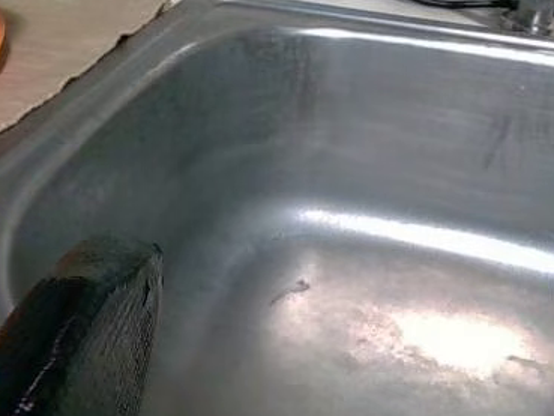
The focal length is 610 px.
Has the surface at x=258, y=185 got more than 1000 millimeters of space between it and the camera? No.
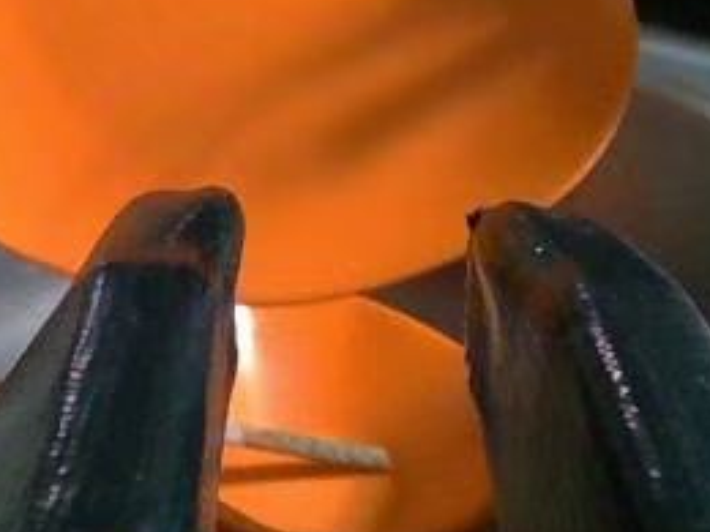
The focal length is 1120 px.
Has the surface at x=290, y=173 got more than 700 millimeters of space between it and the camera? No.
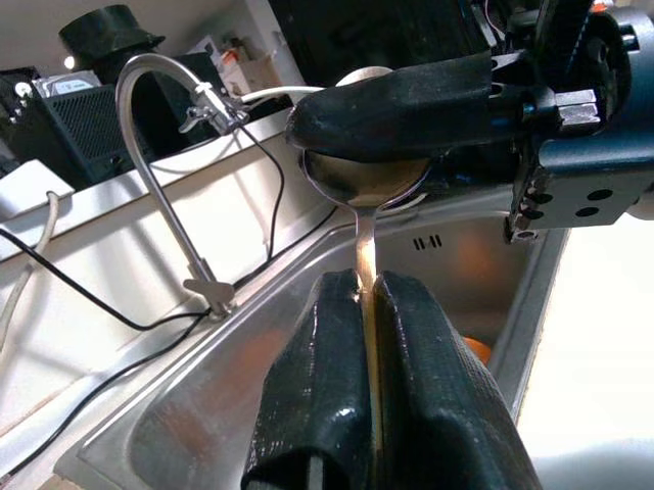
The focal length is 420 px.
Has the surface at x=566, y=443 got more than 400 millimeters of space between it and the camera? No.
